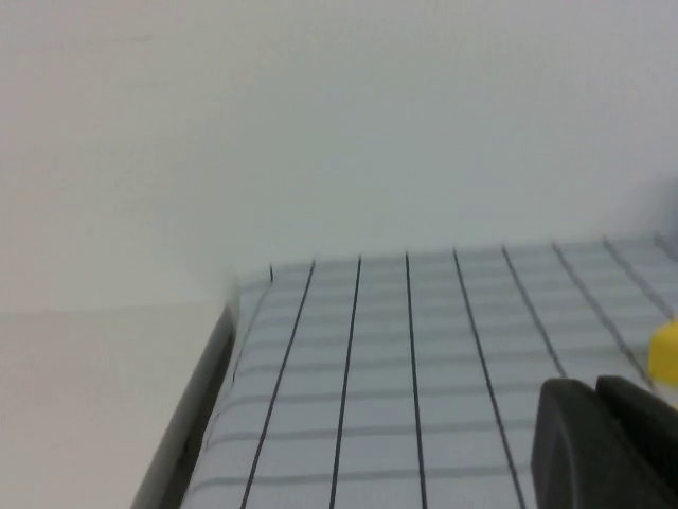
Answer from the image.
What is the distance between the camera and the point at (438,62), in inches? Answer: approximately 22.7 inches
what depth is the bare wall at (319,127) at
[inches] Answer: approximately 23.7 inches
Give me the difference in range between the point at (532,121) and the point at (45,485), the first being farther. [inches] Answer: approximately 6.6 inches
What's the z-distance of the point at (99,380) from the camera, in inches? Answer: approximately 21.6 inches
